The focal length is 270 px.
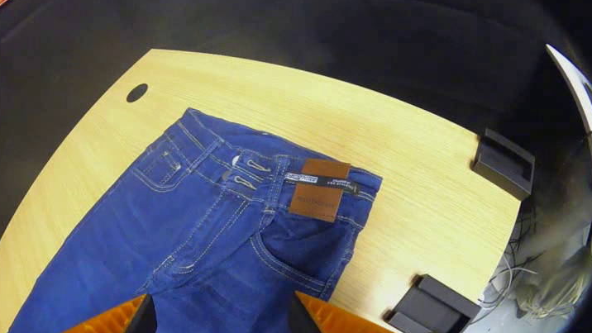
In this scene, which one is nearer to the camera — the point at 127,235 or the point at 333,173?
the point at 333,173

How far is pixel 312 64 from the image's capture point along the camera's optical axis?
73.0 cm

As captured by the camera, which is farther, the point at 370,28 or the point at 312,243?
the point at 370,28

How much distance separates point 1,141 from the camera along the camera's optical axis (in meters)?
0.258

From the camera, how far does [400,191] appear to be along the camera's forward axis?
241mm

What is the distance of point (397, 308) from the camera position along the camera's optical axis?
0.179 metres

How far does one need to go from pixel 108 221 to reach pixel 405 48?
770mm

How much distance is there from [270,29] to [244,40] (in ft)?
0.262

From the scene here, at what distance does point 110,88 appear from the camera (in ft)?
1.544

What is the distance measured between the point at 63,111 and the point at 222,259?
0.502 m

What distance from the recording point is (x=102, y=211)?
27.8 cm

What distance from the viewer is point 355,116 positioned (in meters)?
0.299

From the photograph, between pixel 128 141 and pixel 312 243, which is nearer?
pixel 312 243

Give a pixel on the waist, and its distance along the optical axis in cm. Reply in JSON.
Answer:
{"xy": [262, 173], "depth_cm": 24.6}

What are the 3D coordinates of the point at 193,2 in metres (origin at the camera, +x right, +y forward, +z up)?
(-0.206, 0.496, 0.468)

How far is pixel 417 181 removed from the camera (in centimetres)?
24.4

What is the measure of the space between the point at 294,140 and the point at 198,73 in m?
0.250

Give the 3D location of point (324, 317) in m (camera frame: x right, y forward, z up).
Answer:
(0.020, 0.109, -0.081)

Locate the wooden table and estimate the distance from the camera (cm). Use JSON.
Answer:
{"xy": [427, 215], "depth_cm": 22.3}
